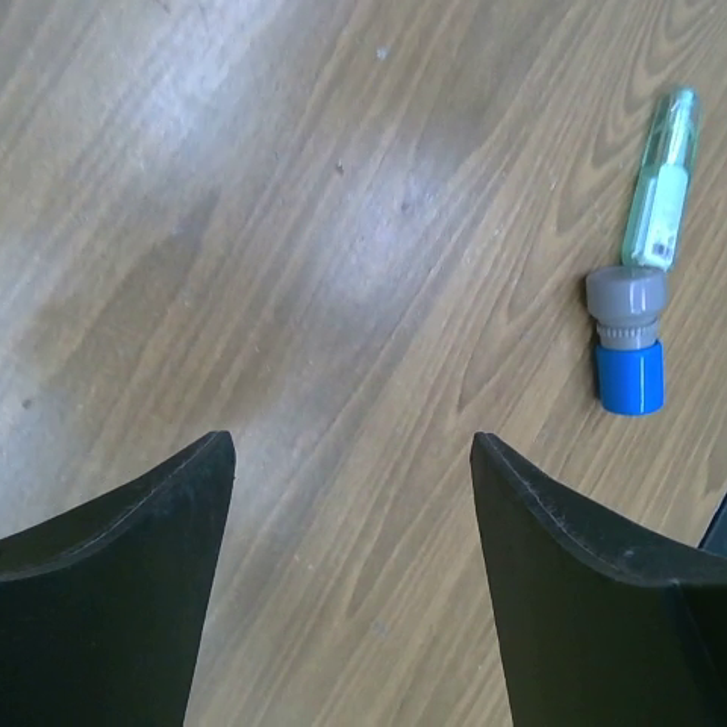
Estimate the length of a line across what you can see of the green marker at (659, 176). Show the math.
Real span ≈ 2.4 cm
Edge pixels: (639, 172), (689, 183)
Apparent span = √((689 - 639)² + (183 - 172)²) = 51 px
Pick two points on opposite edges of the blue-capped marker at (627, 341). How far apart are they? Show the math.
Real span ≈ 6.6 cm
Edge pixels: (627, 267), (627, 414)
Apparent span = 414 - 267 = 147 px
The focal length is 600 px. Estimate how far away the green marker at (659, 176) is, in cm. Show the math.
Depth = focal length · real span / apparent span = 600 · 2.4 / 51 = 28.2 cm
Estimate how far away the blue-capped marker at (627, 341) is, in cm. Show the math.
Depth = focal length · real span / apparent span = 600 · 6.6 / 147 = 26.9 cm
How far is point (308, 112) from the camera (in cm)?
21.3
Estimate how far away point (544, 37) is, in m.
0.246
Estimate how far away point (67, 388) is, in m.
0.195
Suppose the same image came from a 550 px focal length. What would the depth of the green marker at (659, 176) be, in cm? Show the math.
Depth = focal length · real span / apparent span = 550 · 2.4 / 51 = 25.9 cm
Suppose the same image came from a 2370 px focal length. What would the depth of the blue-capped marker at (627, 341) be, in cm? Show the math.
Depth = focal length · real span / apparent span = 2370 · 6.6 / 147 = 106.4 cm
